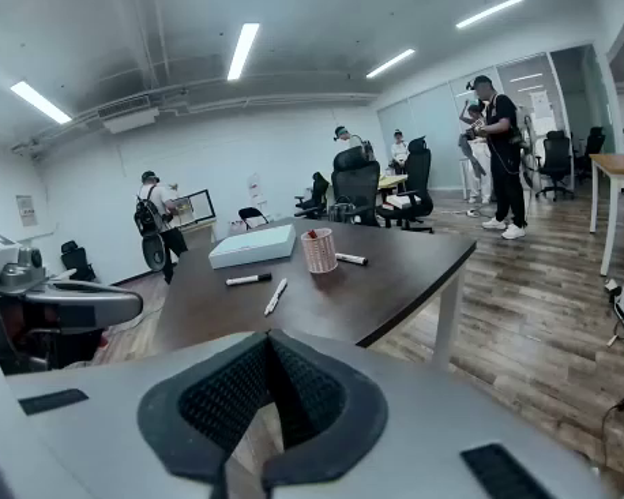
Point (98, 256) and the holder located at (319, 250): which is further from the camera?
point (98, 256)
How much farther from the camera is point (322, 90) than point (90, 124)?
2.06 m
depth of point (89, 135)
2.13 m
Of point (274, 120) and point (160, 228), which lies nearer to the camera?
point (160, 228)
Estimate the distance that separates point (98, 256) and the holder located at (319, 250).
4.48 m
